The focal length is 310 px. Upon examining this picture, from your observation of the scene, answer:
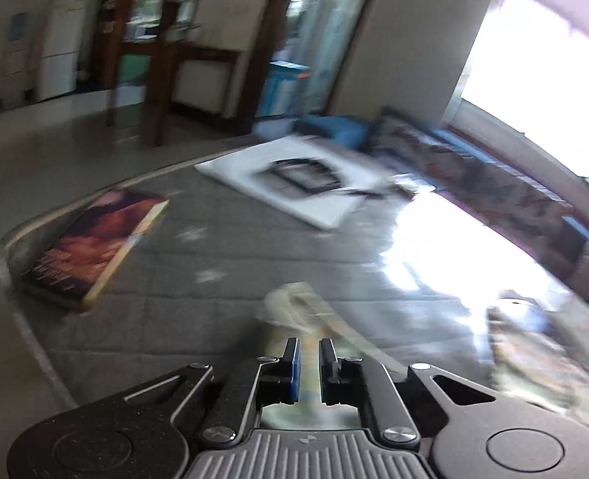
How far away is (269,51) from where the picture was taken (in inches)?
91.38

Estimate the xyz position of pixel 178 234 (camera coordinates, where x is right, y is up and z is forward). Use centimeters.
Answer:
(-11.5, 0.6, 29.2)

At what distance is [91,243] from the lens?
234 mm

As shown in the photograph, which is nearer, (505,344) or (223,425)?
(223,425)

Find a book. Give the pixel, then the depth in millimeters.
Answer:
(95, 244), 235 millimeters

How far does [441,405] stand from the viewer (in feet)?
0.206

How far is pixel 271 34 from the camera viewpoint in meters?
2.197

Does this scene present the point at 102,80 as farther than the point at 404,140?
Yes

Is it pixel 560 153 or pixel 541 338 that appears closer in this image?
pixel 541 338

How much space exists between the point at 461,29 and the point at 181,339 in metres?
2.243

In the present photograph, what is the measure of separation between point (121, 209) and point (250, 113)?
260.5cm

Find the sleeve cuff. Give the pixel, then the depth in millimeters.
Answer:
(291, 307), 251 millimeters

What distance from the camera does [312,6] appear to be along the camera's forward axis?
10.682 ft

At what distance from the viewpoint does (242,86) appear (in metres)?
2.414

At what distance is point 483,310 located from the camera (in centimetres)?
33.2

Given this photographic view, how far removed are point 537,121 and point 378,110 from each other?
1522 mm

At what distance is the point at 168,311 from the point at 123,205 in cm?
14.5

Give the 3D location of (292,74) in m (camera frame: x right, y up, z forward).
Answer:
(-0.044, 1.919, 3.235)

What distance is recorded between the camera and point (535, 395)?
0.753ft
